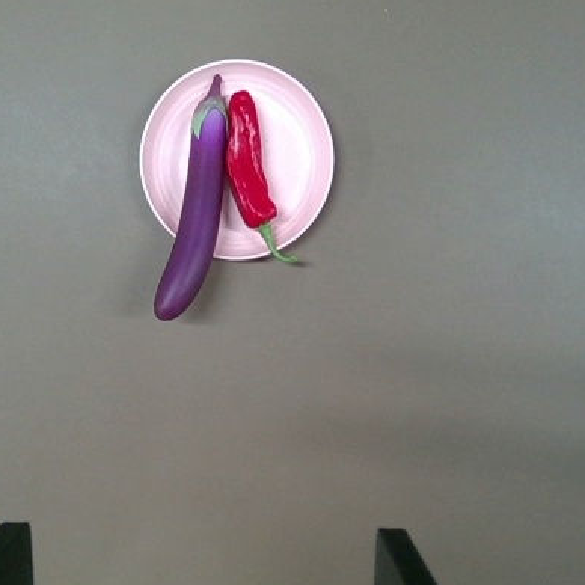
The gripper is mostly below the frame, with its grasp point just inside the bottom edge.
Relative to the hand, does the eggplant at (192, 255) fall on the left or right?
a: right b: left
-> b
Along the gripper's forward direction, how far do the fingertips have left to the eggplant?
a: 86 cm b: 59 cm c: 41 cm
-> c
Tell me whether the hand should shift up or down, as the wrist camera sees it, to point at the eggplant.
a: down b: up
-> b
